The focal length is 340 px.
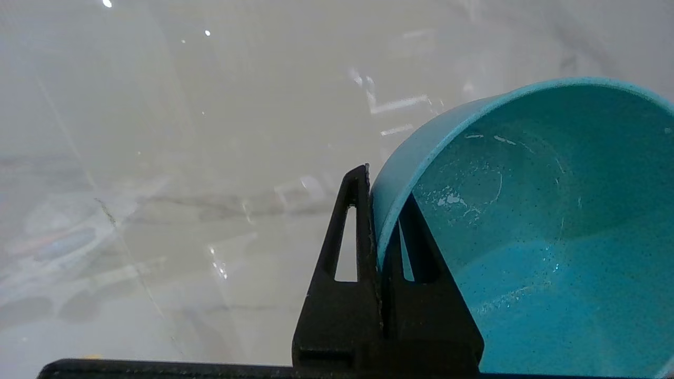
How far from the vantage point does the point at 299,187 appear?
0.285 meters

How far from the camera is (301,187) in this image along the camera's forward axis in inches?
11.22
